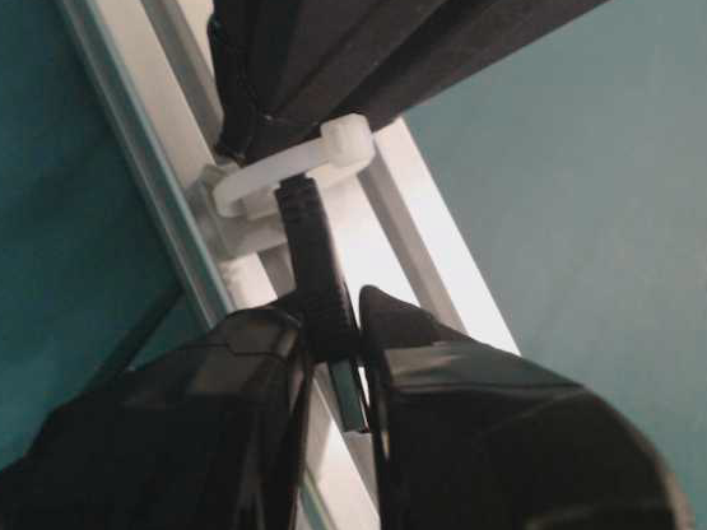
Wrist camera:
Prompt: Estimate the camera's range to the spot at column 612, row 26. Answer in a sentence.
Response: In this image, the depth of the spot at column 612, row 26 is roughly 0.25 metres.

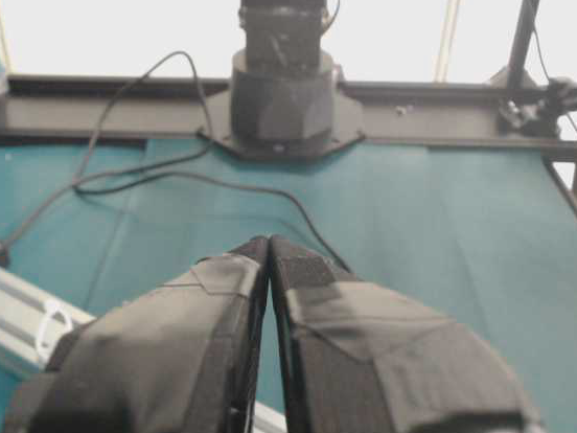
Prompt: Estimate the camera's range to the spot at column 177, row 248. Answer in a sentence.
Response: In this image, the depth of the spot at column 177, row 248 is roughly 0.62 metres.

